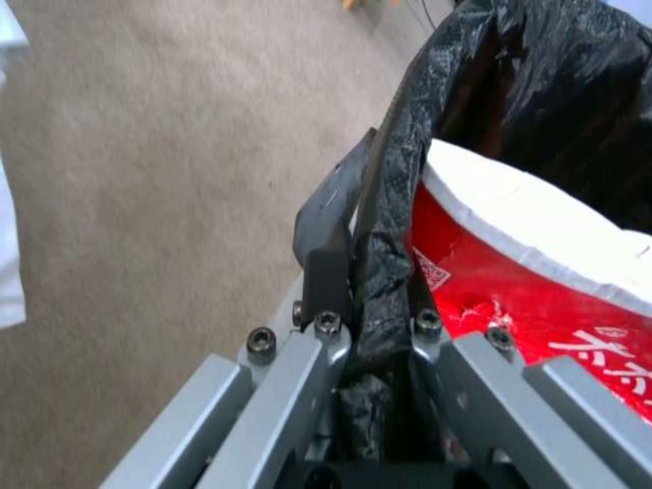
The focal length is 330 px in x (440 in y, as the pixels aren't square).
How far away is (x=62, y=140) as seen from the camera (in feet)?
1.53

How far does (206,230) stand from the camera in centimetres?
55.9

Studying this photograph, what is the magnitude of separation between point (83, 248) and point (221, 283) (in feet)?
0.62

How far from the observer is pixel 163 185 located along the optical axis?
540mm

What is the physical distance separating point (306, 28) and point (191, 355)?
0.86 meters

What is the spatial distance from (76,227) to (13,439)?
19.7 cm

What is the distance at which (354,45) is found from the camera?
1230mm

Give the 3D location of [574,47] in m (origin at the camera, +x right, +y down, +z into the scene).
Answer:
(0.111, -0.065, 0.147)

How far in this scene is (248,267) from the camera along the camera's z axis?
0.58 metres

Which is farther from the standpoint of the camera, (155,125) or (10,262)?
(155,125)

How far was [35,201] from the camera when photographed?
42.0 cm

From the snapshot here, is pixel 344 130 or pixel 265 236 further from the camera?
pixel 344 130

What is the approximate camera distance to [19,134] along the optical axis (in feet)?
1.43

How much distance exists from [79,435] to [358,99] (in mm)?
966

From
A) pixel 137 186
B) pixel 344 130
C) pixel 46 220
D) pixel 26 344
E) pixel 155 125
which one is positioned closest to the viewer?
pixel 26 344

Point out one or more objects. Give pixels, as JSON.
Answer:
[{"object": "red-white paper cup", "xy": [543, 272]}, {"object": "liner", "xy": [543, 81]}]

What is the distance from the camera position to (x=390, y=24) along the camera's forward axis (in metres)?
1.61

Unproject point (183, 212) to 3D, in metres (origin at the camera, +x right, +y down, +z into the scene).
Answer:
(-0.235, -0.036, 0.543)
